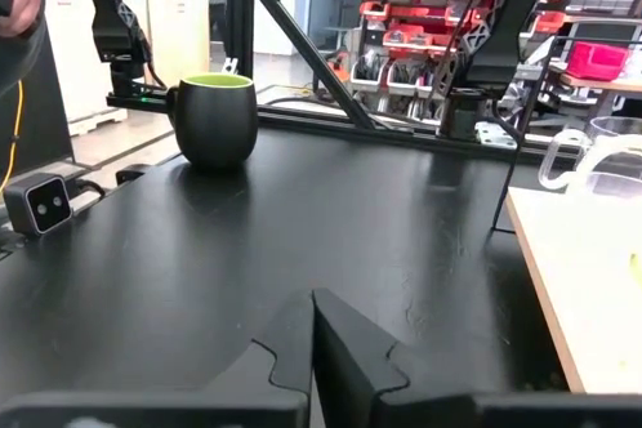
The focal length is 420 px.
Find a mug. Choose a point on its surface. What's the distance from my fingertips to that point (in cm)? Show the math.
Where the fingertips would meet: at (310, 305), depth ≈ 10.9 cm
Mug: at (210, 102), depth ≈ 45.2 cm
Ahead = object depth - fingertip depth = 45.2 - 10.9 = 34.3 cm
Right of the fingertips ≈ -7.4 cm
Down from the fingertips ≈ -16.0 cm
Distance = √(ahead² + right² + down²) = √(34.3² + (-7.4)² + (-16.0)²) = 38.6 cm
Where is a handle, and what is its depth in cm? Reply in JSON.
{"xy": [571, 136], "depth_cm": 29.4}
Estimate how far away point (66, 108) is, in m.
2.88
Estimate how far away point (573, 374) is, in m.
0.21
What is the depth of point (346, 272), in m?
0.34
